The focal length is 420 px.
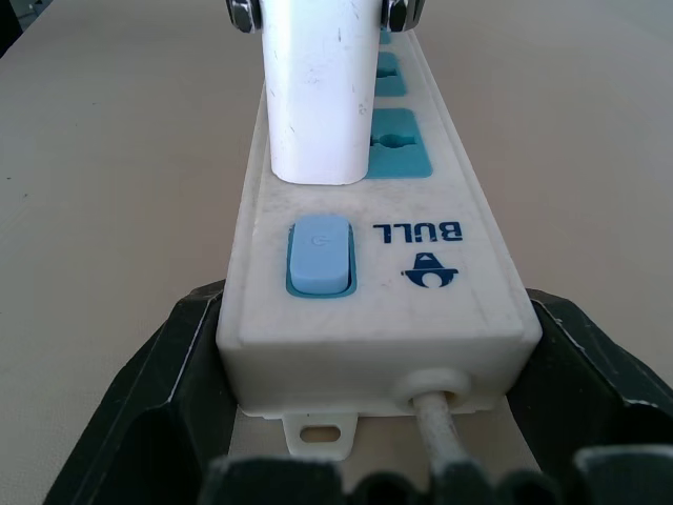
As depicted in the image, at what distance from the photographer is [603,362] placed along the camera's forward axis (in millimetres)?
62

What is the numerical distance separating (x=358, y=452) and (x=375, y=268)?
5.2cm

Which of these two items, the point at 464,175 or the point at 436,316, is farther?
the point at 464,175

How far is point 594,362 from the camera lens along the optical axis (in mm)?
62

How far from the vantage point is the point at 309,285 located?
0.072 m

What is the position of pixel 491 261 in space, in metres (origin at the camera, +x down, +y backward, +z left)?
(0.002, -0.077, -0.030)

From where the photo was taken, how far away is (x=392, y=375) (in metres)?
0.073

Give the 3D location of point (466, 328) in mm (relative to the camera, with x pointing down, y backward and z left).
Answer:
(12, -68, -22)

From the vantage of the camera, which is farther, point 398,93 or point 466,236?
point 398,93

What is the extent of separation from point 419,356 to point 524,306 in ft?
0.065

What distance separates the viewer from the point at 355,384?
0.075 metres

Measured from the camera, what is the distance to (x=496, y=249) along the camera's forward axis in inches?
3.13

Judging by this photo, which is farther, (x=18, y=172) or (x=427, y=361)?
(x=18, y=172)

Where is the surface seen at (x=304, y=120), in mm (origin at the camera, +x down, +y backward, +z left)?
(-27, -83, 5)

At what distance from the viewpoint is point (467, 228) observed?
8.3 cm

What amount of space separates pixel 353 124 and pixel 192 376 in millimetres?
56

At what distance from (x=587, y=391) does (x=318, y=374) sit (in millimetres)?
42

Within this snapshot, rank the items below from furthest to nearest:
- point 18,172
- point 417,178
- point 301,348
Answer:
1. point 18,172
2. point 417,178
3. point 301,348

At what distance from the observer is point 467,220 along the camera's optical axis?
85mm

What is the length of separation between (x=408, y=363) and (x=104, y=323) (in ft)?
0.290

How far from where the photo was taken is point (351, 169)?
0.298 feet

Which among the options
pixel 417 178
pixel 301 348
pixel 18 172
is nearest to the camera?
pixel 301 348

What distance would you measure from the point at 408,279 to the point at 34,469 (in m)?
0.092
